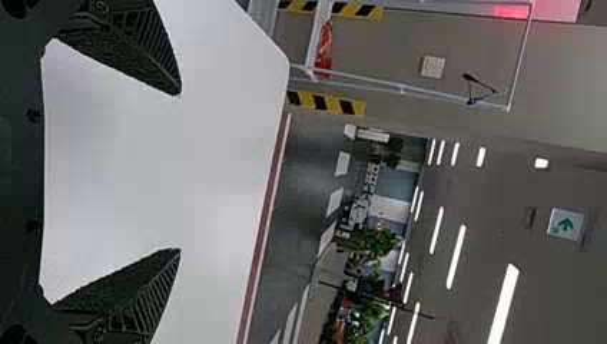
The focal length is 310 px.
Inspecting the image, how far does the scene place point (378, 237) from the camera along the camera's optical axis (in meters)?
9.342

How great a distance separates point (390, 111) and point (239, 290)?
1668 millimetres

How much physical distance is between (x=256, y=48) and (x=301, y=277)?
556.1cm

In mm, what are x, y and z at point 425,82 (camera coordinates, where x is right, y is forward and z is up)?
(760, 1919, 549)

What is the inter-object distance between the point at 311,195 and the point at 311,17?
3352 millimetres

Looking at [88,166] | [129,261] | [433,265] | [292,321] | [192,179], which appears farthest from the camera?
[433,265]

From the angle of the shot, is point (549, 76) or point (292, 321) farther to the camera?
point (292, 321)

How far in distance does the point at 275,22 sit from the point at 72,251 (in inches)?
86.95

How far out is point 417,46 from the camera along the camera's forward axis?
6.336ft

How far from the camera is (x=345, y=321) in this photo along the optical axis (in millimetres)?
10579

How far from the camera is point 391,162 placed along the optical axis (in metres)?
13.602

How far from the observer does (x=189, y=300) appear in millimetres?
429

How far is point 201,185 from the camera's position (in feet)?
1.316

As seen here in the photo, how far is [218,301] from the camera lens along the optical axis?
1.691 ft

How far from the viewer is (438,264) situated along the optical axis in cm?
724.4

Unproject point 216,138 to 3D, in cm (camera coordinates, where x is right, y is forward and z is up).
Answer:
(-11.5, 41.2, 4.3)

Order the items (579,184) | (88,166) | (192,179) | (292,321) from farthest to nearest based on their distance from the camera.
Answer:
(292,321), (579,184), (192,179), (88,166)

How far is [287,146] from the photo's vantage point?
347.5 centimetres

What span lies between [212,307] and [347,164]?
765.8 centimetres

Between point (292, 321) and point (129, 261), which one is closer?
point (129, 261)

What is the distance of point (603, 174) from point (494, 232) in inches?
85.63

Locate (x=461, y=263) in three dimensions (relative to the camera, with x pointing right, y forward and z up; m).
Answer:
(2.900, 5.653, -1.693)
